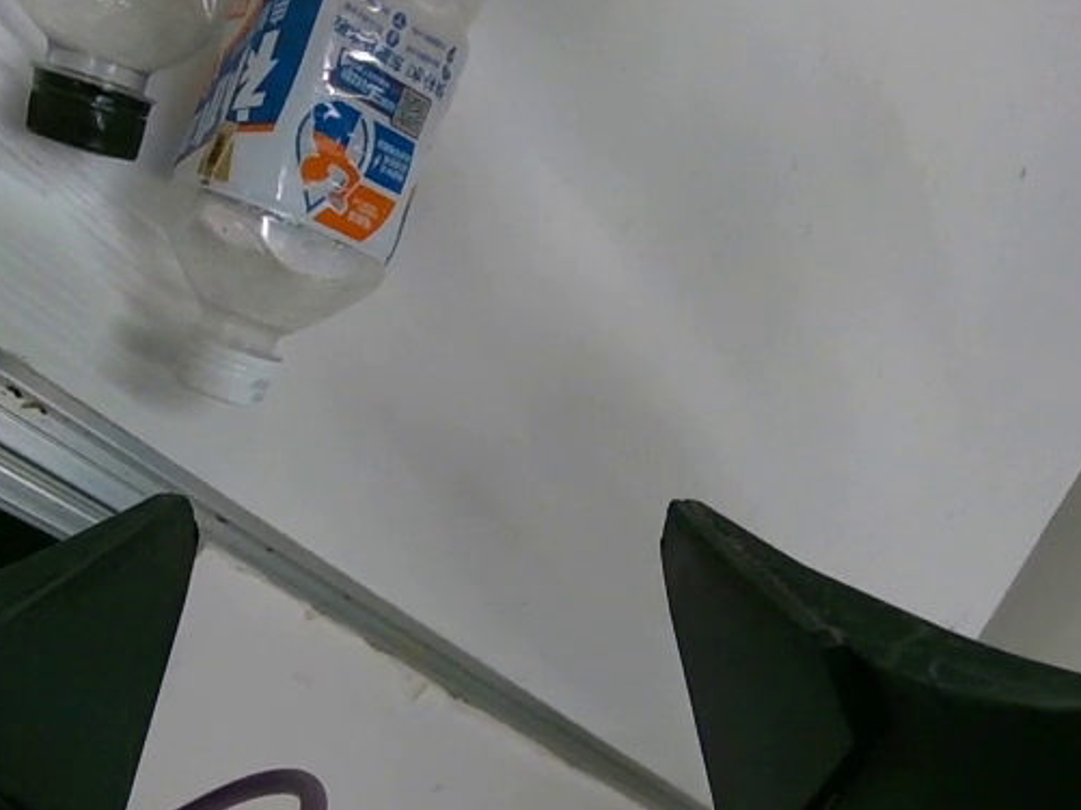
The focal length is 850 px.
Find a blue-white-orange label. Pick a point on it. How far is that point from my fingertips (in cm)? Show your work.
Where the fingertips would meet: pixel (423, 516), depth ~ 14.9 cm
Blue-white-orange label: pixel (329, 89), depth ~ 23.2 cm
Forward = object depth - fingertip depth = 23.2 - 14.9 = 8.3 cm
Right of the fingertips ~ -2.9 cm
Down from the fingertips ~ -10.7 cm
Total distance = sqrt(forward**2 + right**2 + down**2) = sqrt(8.3**2 + (-2.9)**2 + (-10.7)**2) = 13.8 cm
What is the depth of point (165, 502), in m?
0.139
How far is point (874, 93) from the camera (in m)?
0.464
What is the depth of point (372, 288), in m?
0.268
